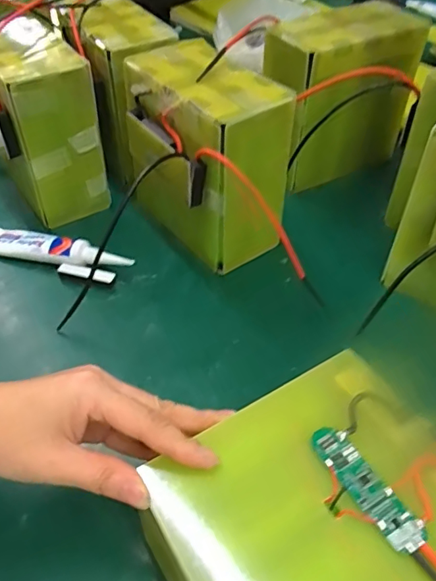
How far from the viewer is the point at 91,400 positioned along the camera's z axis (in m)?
0.244

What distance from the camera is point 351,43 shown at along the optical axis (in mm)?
468

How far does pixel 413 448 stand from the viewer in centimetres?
25.6

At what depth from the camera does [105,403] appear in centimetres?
24.4

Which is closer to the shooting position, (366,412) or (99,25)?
(366,412)

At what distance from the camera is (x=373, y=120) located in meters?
0.538

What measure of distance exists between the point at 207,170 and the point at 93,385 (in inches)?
8.21

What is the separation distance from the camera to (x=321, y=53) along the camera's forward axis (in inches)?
17.88

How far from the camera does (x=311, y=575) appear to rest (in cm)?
22.5

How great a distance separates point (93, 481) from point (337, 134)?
0.424 m

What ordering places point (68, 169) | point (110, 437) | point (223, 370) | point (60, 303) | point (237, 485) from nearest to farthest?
point (237, 485) < point (110, 437) < point (223, 370) < point (60, 303) < point (68, 169)

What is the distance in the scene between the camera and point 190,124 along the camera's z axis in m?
0.390

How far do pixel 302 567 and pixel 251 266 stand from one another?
0.948 feet

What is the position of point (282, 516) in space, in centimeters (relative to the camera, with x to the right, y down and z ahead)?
(3.1, 10.8, 23.9)

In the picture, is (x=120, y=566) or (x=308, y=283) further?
(x=308, y=283)

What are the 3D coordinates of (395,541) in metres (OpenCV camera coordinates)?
(0.078, 0.111, 0.222)

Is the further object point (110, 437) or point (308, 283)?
point (308, 283)

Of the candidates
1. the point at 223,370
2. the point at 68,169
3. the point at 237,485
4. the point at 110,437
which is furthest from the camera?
the point at 68,169

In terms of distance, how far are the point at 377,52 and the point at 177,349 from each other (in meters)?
0.334

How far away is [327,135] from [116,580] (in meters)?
0.435

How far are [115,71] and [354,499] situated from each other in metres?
0.406

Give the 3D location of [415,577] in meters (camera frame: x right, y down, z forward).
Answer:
(0.084, 0.122, 0.214)

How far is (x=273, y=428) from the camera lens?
0.865 ft
